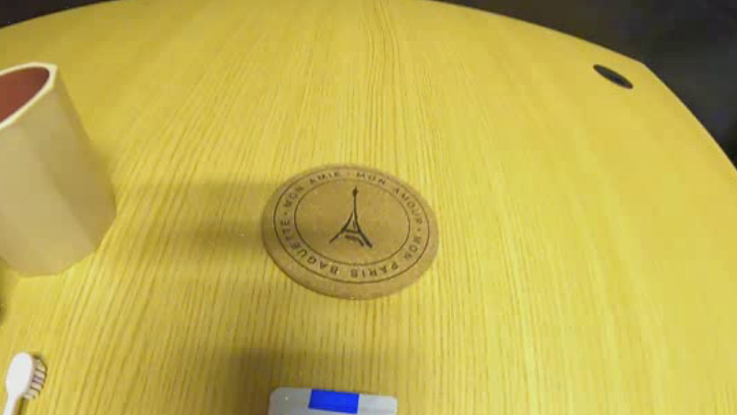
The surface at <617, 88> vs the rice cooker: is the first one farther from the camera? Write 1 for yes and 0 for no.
Not in the image
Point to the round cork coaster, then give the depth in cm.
<350, 230>, 24.9 centimetres
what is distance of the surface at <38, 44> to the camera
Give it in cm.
46.5 centimetres
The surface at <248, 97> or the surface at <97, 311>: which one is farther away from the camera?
The surface at <248, 97>
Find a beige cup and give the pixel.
<18, 171>
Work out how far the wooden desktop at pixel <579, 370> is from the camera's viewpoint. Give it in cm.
20.3 centimetres
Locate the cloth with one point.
Not in this picture
